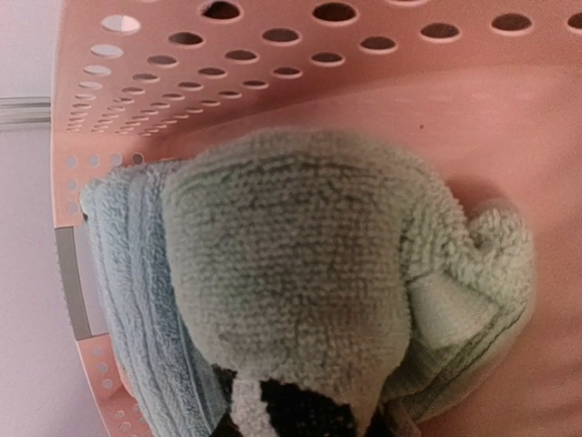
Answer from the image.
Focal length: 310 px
If I'm looking through this camera, how far away is the spot at pixel (x=120, y=76)?
a. 7.2 cm
b. 13.8 cm
Answer:
a.
Need depth of the spot at pixel (x=294, y=48) from the camera.
a. 6.2 cm
b. 26.7 cm
c. 10.1 cm
d. 16.4 cm
Answer:
a.
I'm checking: the spot at pixel (x=271, y=252) further than 8 cm from the camera?
a. Yes
b. No
Answer:
b.
How far from the camera would you say the spot at pixel (x=536, y=364) is?
a. 9.3 cm
b. 6.0 cm
Answer:
b.
the depth at the spot at pixel (x=363, y=76)?
a. 7.6 cm
b. 11.5 cm
c. 26.0 cm
d. 17.3 cm
Answer:
a.
Let me know the depth of the spot at pixel (x=316, y=42).
a. 10.5 cm
b. 3.3 cm
c. 5.9 cm
Answer:
c.
Estimate how far from the lens the spot at pixel (x=454, y=121) is.
a. 1.7 cm
b. 6.9 cm
c. 3.4 cm
Answer:
b.
